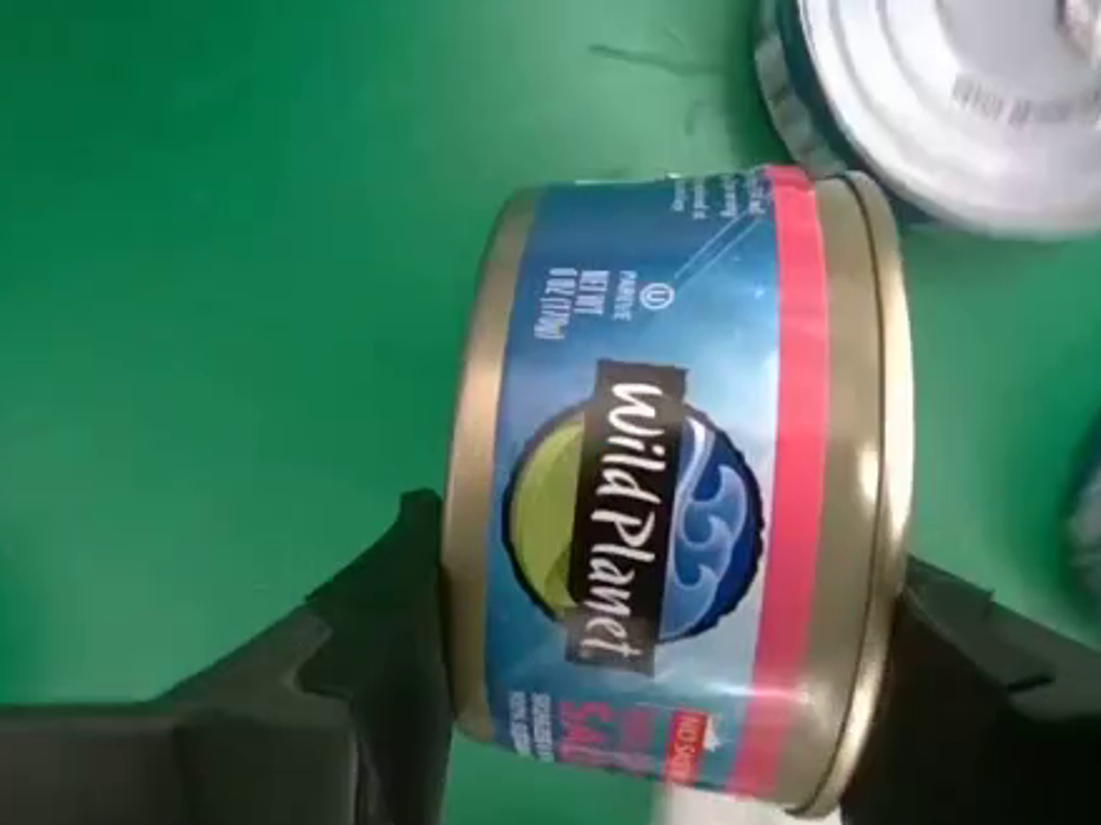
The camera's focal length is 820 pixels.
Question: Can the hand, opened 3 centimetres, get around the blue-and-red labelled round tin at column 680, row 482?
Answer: no

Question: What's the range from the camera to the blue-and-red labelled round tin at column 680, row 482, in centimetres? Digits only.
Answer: 7.8

